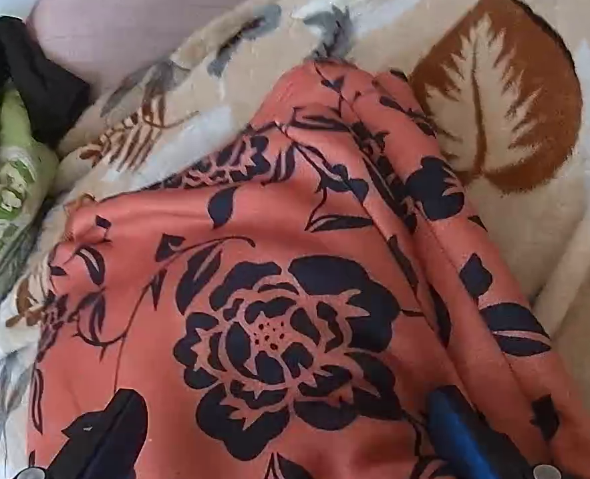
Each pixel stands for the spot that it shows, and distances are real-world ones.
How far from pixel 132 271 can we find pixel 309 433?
0.132 m

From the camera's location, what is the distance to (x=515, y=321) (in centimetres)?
10.7

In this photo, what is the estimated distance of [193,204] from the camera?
0.184 m

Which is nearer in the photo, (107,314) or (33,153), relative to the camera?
(107,314)

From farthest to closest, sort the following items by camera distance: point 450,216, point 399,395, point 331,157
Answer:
point 331,157, point 450,216, point 399,395

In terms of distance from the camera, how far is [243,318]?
5.00 inches

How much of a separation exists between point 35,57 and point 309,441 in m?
0.508

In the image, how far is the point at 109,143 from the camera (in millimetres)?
415

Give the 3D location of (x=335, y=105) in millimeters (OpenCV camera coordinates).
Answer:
(19, -62, 184)

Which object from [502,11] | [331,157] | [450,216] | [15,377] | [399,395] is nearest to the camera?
[399,395]

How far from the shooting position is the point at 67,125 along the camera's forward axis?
0.418m

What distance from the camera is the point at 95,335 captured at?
0.168 meters

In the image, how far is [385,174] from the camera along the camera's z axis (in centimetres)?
14.6

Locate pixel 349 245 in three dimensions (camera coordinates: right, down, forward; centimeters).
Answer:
(1.7, 0.2, 12.7)

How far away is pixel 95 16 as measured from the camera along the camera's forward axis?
1.211 ft

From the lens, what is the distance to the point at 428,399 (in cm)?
10.0

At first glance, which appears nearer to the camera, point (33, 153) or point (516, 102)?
point (516, 102)

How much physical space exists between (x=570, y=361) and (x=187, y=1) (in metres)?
0.434

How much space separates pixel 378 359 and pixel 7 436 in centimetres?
38.6

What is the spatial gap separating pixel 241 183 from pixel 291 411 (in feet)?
0.332

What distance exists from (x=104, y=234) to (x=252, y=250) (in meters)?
0.123

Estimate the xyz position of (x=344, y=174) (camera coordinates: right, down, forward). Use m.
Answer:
(0.018, -0.023, 0.145)

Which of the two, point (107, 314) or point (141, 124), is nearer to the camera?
point (107, 314)
